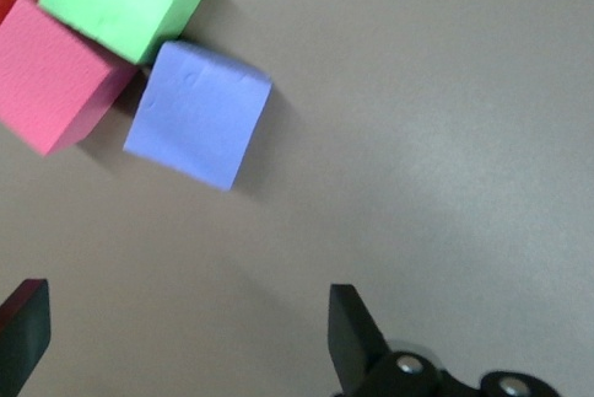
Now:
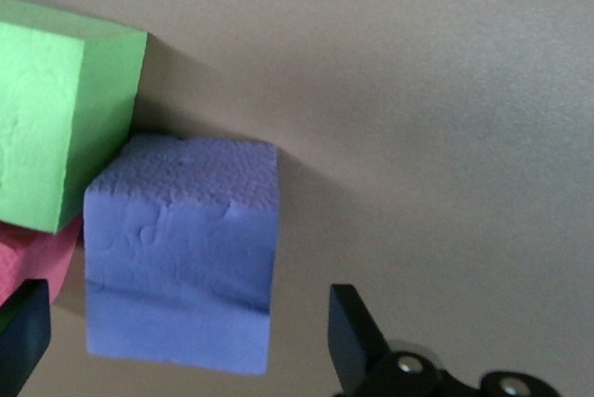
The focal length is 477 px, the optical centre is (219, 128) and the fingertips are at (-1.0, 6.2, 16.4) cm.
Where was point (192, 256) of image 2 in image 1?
[213, 100]
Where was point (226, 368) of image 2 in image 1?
[207, 178]
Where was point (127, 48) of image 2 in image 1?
out of view
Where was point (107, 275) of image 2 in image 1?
[157, 98]
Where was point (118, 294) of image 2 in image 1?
[159, 112]
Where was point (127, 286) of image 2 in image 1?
[166, 109]
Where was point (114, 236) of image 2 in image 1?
[171, 75]
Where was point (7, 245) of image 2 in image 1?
[101, 63]
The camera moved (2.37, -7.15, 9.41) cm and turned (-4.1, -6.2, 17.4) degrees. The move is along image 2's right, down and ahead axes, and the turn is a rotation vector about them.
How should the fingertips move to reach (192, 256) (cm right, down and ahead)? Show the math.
Same point in image 1: (213, 100)
Lens distortion: small
Without the rotation = (213, 100) rotated by (4.1, 6.2, -17.4) degrees = (251, 61)
Parallax in y = 61 - 256 = -195 px
Pixels from centre = 61 - 128 = -67 px
Depth = (focal length × move down - pixels from centre × move ahead) / parallax = (477 × (-7.15) - (-67) × 9.41) / (-195) = (-3410.55 - (-630.47)) / (-195) = -2780.08 / (-195) = 14.3 cm
Right of the camera = (x - centre x) × depth / focal length = (192 - 219) × 14.3 / 477 = -0.8 cm
Down from the camera = (y - centre y) × depth / focal length = (256 - 128) × 14.3 / 477 = 3.8 cm
From the fingertips = (right, down, depth) - fingertips = (-0.8, 3.8, 14.3) - (-1.0, 6.2, 16.4) = (0.2, -2.4, -2.1) cm
Would closing now pinch that exact spot? no
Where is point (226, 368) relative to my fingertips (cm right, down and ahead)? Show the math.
Same point in image 1: (207, 178)
Lens distortion: small
Without the rotation = (207, 178) rotated by (4.1, 6.2, -17.4) degrees = (268, 138)
Parallax in y = 138 - 368 = -230 px
Pixels from centre = 138 - 128 = 10 px
Depth = (focal length × move down - pixels from centre × move ahead) / parallax = (477 × (-7.15) - 10 × 9.41) / (-230) = (-3410.55 - 94.1) / (-230) = -3504.65 / (-230) = 15.2 cm
Right of the camera = (x - centre x) × depth / focal length = (226 - 219) × 15.2 / 477 = 0.2 cm
Down from the camera = (y - centre y) × depth / focal length = (368 - 128) × 15.2 / 477 = 7.6 cm
From the fingertips = (right, down, depth) - fingertips = (0.2, 7.6, 15.2) - (-1.0, 6.2, 16.4) = (1.2, 1.4, -1.2) cm
Would closing now pinch that exact spot? maybe
